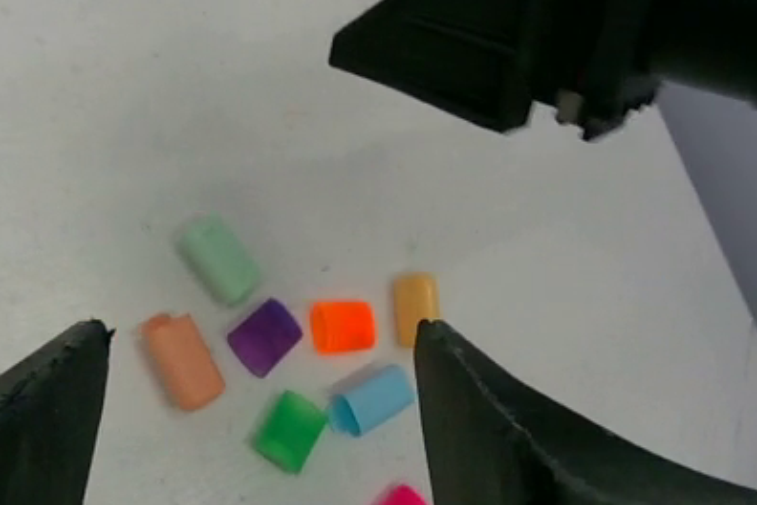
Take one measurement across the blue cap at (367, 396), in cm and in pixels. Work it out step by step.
Real size ≈ 2.4 cm
Edges: (358, 381), (383, 422)
Size in the image = √((383 - 358)² + (422 - 381)²) = 48 px
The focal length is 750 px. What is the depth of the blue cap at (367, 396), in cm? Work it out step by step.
Depth = focal length · real size / size in the image = 750 · 2.4 / 48 = 37.5 cm
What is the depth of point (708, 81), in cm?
21.6
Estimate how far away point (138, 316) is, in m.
0.342
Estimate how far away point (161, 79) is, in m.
0.385
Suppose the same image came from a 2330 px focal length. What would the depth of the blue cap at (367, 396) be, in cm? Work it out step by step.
Depth = focal length · real size / size in the image = 2330 · 2.4 / 48 = 116.5 cm
